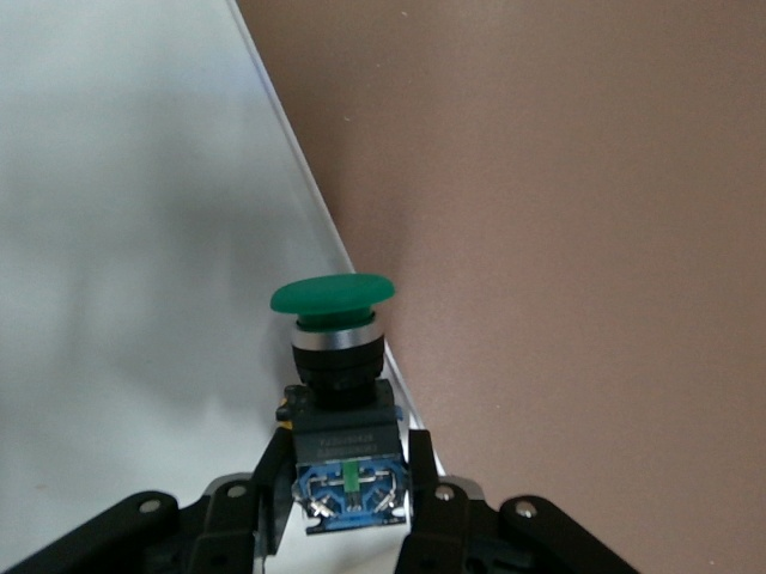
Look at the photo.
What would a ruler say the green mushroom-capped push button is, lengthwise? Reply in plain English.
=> Taking its longest dimension, the green mushroom-capped push button measures about 3.5 centimeters.
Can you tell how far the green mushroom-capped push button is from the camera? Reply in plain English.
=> The distance between the camera and the green mushroom-capped push button comes out to 14.5 centimeters.
